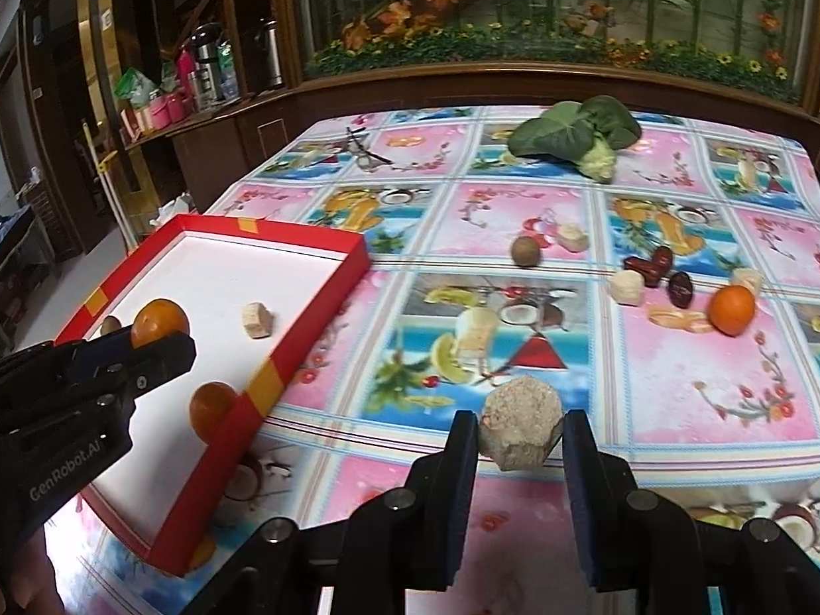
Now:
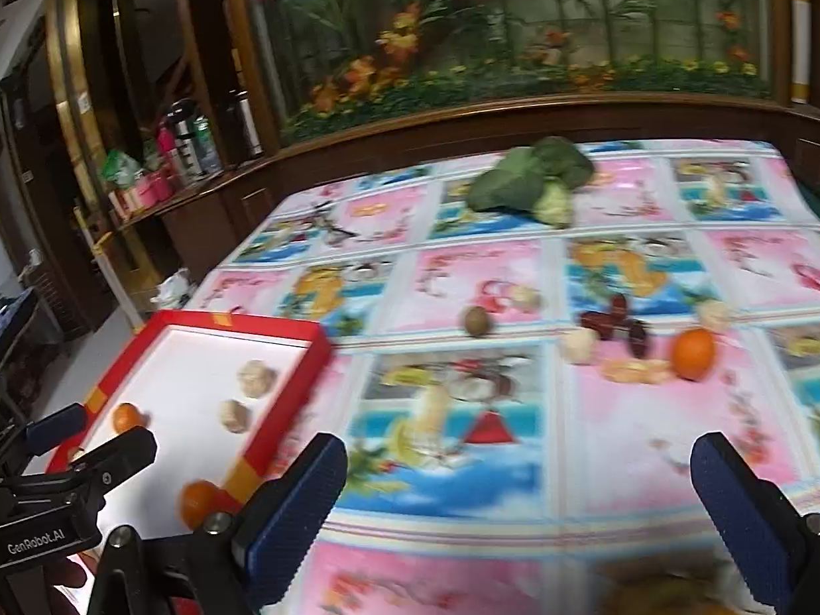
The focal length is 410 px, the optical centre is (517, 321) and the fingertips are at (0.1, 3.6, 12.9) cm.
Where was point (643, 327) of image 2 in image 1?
[688, 278]
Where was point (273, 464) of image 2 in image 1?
[300, 372]
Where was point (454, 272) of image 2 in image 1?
[496, 207]
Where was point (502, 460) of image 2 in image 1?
[551, 384]
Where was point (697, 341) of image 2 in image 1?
[737, 298]
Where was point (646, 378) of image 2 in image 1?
[686, 325]
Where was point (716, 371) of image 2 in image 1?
[750, 330]
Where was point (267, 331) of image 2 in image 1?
[299, 241]
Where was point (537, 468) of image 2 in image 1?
[585, 395]
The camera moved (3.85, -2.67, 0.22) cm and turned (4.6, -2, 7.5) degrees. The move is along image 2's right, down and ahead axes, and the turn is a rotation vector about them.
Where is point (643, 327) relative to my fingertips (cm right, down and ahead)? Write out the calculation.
In image 1: (688, 278)
Lens distortion: too large to triangulate
Depth by eye ≈ 24.8 cm
Right of the camera ≈ 7.9 cm
Down from the camera ≈ 0.3 cm
Offset = (right, down, depth) - fingertips = (7.9, 0.3, 24.8) - (0.1, 3.6, 12.9) = (7.8, -3.3, 11.9) cm
Between the fingers? no
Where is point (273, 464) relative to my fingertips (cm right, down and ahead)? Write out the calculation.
In image 1: (300, 372)
Lens distortion: too large to triangulate
Depth by eye ≈ 21.4 cm
Right of the camera ≈ -15.4 cm
Down from the camera ≈ 9.0 cm
Offset = (right, down, depth) - fingertips = (-15.4, 9.0, 21.4) - (0.1, 3.6, 12.9) = (-15.5, 5.4, 8.5) cm
Between the fingers? no
